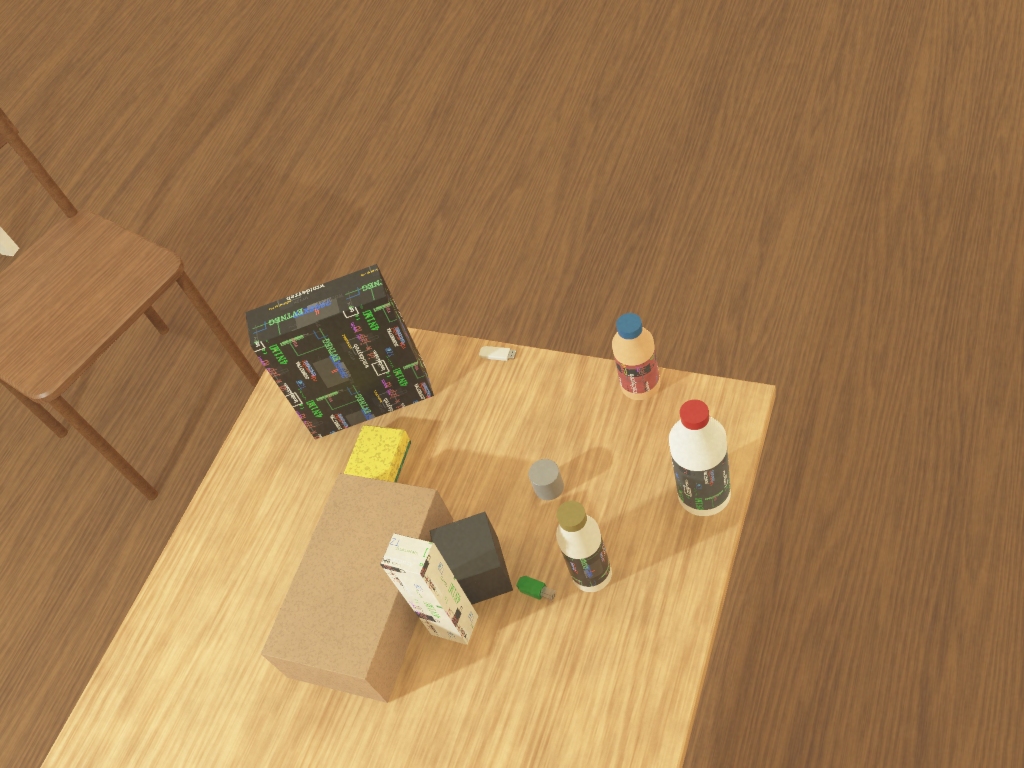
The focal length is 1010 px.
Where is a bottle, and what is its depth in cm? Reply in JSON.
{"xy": [635, 358], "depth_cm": 121.7}
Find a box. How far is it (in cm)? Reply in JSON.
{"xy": [474, 557], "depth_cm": 113.2}
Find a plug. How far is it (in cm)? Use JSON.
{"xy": [535, 588], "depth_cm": 115.3}
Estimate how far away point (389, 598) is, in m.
1.114
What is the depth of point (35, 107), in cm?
359.7
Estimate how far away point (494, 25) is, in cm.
329.7
